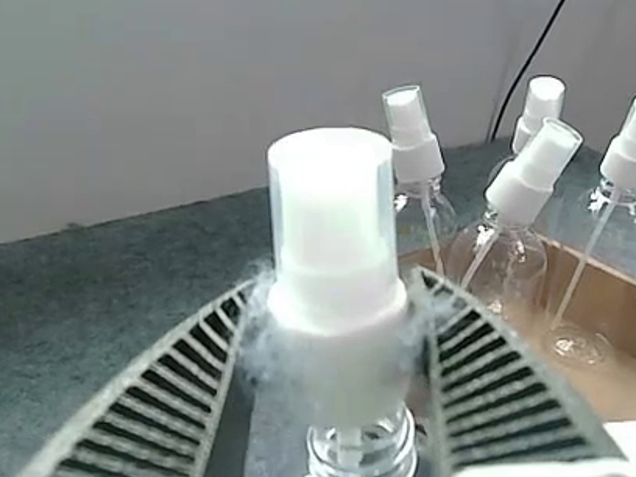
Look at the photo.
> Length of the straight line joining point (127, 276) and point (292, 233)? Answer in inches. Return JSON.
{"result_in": 16.7}
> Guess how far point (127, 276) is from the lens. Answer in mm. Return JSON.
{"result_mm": 516}
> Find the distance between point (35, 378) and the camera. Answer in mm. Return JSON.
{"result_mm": 401}
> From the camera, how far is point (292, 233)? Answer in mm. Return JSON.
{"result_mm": 115}
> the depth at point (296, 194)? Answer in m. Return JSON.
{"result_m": 0.112}
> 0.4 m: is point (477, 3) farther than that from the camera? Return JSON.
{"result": true}
